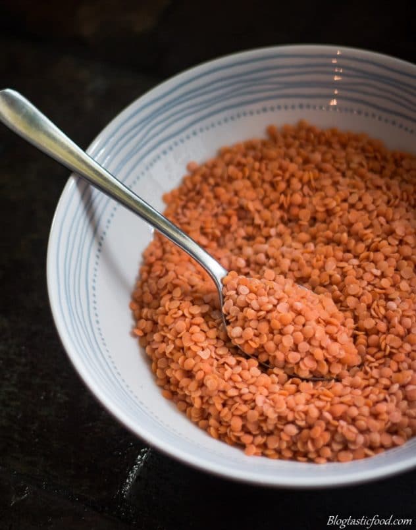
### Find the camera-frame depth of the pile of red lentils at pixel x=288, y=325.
36 centimeters

